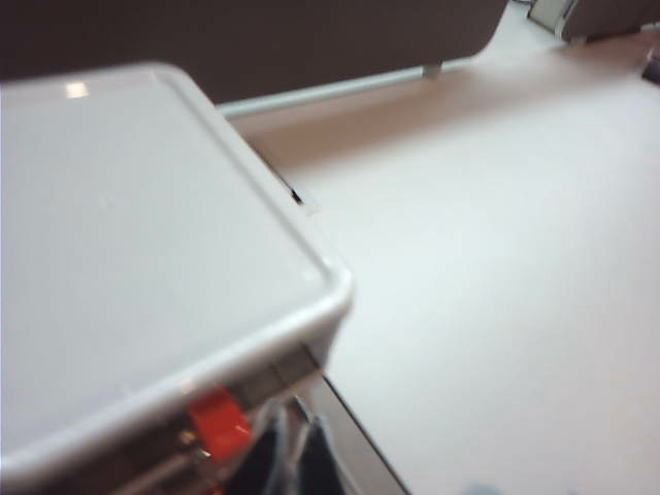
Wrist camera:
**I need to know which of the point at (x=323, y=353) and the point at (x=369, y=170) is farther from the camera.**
The point at (x=369, y=170).

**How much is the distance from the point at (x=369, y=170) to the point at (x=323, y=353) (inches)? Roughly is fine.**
13 inches.

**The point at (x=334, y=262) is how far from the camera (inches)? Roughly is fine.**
7 inches.

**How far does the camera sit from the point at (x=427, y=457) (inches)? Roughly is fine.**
12 inches.

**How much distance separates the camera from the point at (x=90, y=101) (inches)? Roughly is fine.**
8 inches.

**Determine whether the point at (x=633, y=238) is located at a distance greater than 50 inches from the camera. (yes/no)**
No.

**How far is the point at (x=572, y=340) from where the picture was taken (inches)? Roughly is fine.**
15 inches.

